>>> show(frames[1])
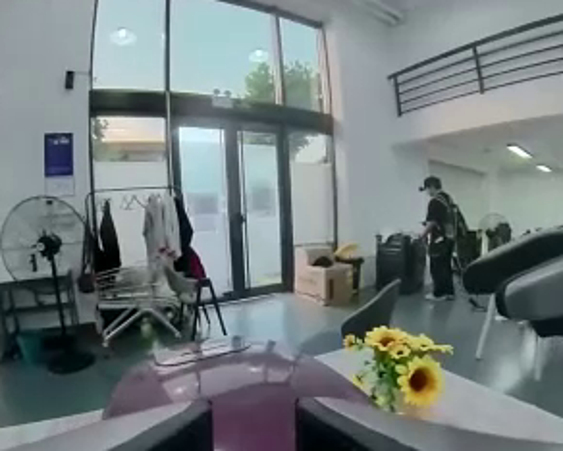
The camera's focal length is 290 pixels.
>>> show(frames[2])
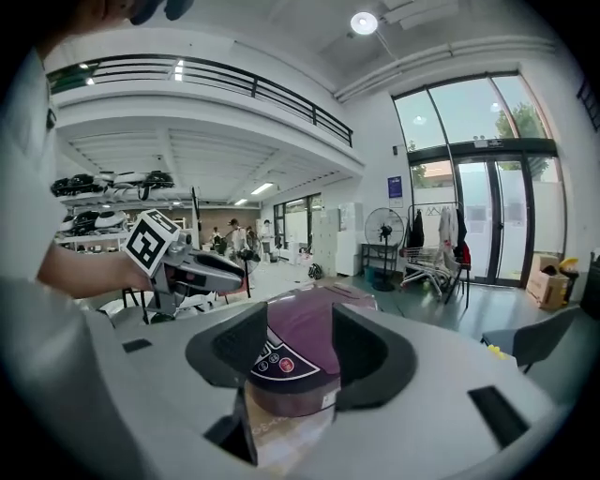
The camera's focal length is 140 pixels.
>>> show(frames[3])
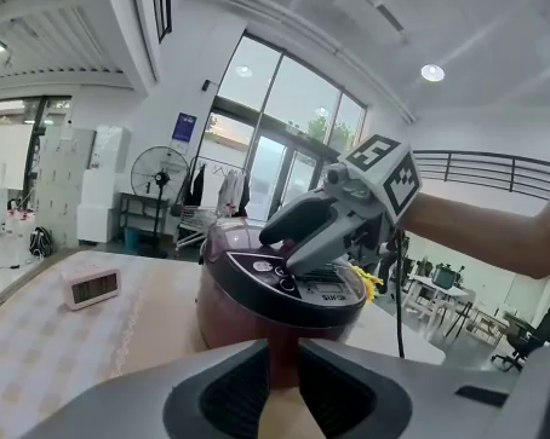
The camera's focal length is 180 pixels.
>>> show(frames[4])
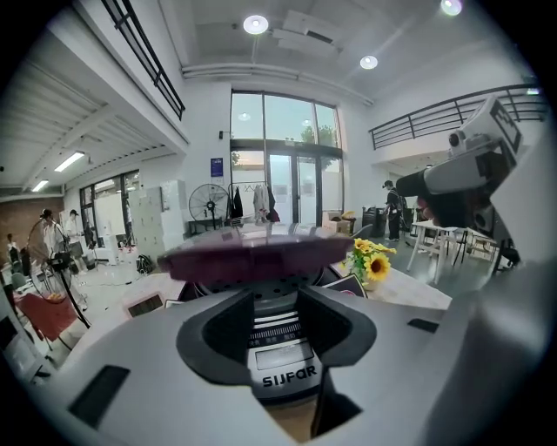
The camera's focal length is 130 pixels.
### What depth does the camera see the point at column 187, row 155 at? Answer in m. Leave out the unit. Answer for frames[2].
2.08

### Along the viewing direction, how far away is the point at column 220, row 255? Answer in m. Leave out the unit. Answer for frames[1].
3.75

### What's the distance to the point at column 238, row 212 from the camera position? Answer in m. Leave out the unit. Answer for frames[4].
3.02

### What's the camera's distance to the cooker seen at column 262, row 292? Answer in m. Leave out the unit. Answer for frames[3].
0.17

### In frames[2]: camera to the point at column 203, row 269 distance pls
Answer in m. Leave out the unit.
0.20

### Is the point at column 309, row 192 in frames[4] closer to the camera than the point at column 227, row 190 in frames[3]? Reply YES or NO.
NO

